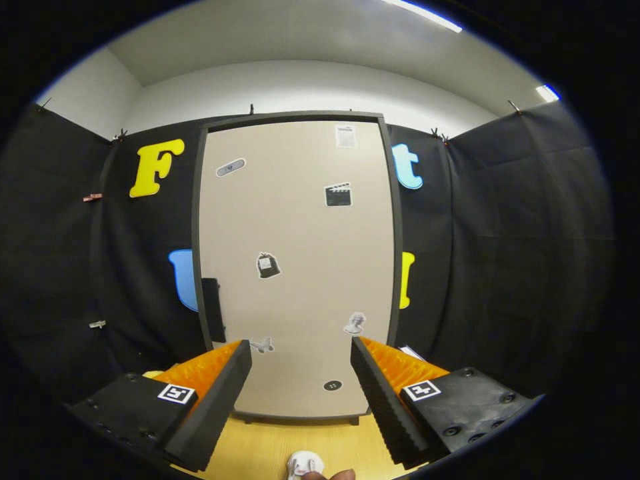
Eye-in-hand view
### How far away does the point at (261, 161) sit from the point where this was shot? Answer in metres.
0.364 m, roughly.

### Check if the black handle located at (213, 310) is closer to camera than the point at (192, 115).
Yes.

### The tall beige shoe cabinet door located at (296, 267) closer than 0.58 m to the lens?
Yes.

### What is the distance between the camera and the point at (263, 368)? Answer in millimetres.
Estimated at 359 mm.

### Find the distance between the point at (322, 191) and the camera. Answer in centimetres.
I'd estimate 36.4 cm.

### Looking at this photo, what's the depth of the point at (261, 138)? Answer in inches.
It's roughly 14.3 in from the lens.

